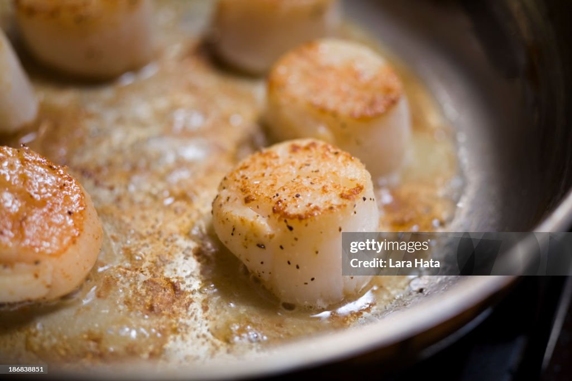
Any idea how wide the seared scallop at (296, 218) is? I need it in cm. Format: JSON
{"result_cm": 3.9}
